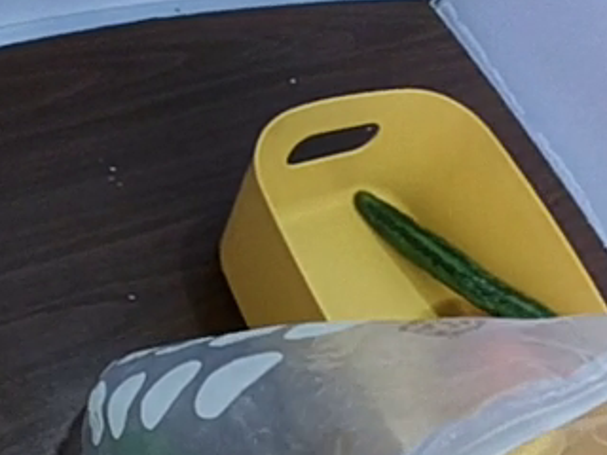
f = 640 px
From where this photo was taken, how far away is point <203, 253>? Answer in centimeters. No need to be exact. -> 45 cm
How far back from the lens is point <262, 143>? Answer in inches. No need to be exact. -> 15 in
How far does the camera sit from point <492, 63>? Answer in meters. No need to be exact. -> 0.76 m
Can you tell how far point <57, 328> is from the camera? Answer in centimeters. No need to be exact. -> 38 cm
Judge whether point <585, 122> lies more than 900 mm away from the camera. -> nope
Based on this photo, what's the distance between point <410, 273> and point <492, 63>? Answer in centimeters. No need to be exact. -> 39 cm
